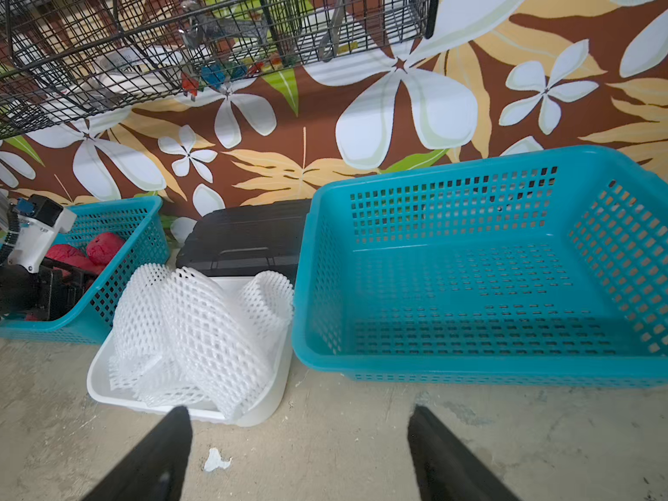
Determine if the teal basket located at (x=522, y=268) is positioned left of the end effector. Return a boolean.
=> False
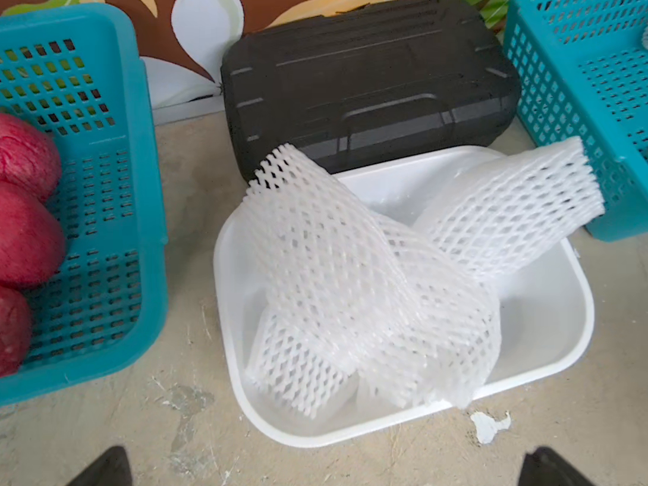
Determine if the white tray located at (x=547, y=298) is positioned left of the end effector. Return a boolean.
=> False
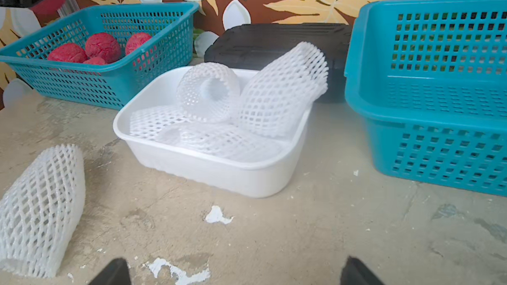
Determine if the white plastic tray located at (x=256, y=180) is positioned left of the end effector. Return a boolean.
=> False
